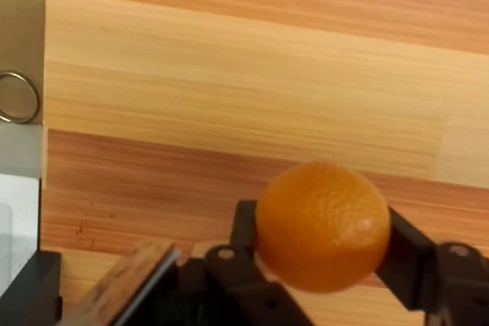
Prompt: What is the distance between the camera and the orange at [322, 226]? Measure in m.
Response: 0.138 meters

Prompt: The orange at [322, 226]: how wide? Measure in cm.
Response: 4.1 centimeters

